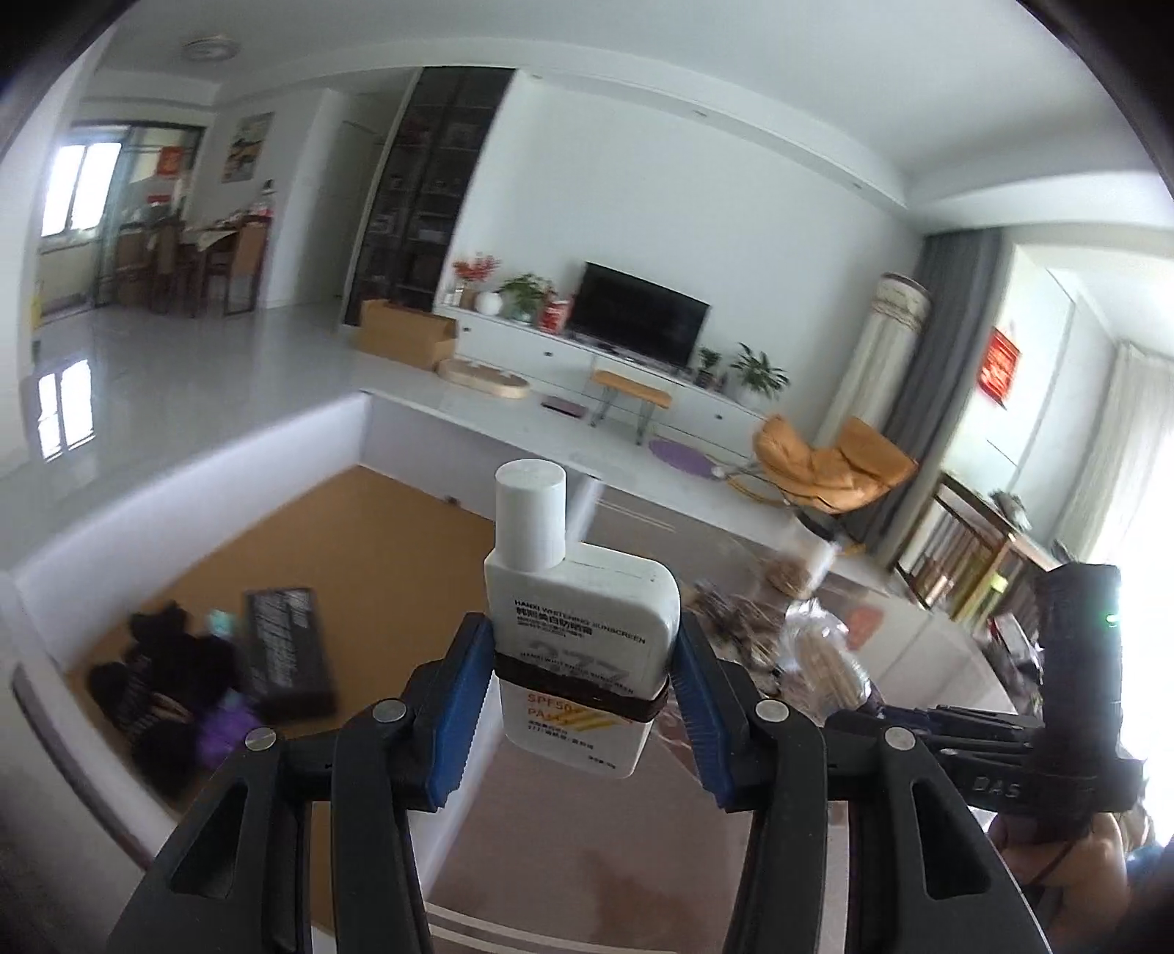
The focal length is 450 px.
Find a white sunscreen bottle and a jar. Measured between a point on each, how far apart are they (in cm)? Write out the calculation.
White sunscreen bottle: pixel (579, 609), depth: about 10.6 cm
Jar: pixel (796, 561), depth: about 61.3 cm
Gap across the image: about 33.2 cm
Depth gap = 61.3 - 10.6 = 50.7 cm
Straight-line distance = sqrt(gap across the image^2 + depth gap^2) = sqrt(33.2^2 + 50.7^2) = 60.6 cm
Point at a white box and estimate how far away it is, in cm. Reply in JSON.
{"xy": [221, 470], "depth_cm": 31.4}
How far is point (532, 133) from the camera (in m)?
2.474
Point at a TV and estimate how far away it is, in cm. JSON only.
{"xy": [637, 315], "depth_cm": 287.0}
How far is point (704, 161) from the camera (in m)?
2.401
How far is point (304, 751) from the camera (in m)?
0.065
